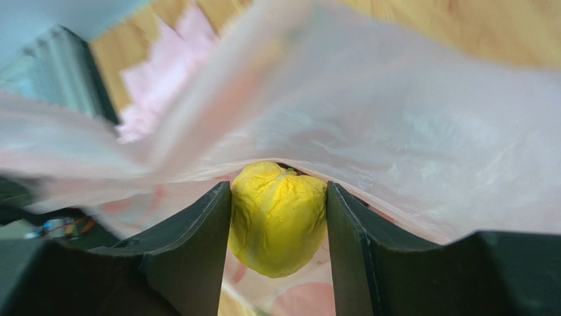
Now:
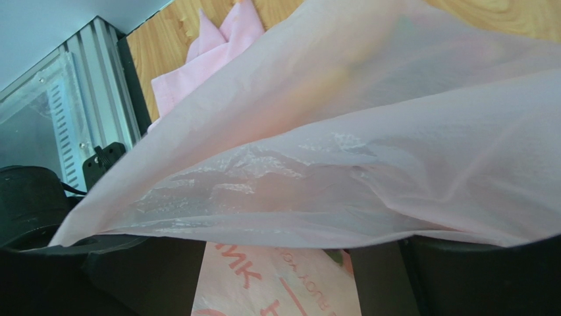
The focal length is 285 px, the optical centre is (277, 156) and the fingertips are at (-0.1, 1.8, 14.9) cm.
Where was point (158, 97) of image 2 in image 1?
[131, 87]
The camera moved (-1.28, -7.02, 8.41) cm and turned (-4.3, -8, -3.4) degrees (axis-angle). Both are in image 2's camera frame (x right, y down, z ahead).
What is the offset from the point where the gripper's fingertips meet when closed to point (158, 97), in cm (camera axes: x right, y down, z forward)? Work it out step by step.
Same point in image 1: (131, 87)
Lens distortion: small
Without the rotation = (131, 87) rotated by (4.3, 8, 3.4) degrees = (180, 61)
Parallax in y = 61 - 97 = -36 px
Pixels from centre = 61 - 156 = -95 px
Depth = (focal length * move down - pixels from centre * move ahead) / parallax = (285 * (-7.02) - (-95) * 8.41) / (-36) = (-2000.7 - (-798.95)) / (-36) = -1201.75 / (-36) = 33.4 cm
Right of the camera = (x - centre x) * depth / focal length = (158 - 277) * 33.4 / 285 = -13.9 cm
Down from the camera = (y - centre y) * depth / focal length = (97 - 156) * 33.4 / 285 = -6.9 cm
Offset = (right, down, depth) - fingertips = (-13.9, -6.9, 33.4) - (-0.1, 1.8, 14.9) = (-13.8, -8.7, 18.5) cm
Between the fingers? no
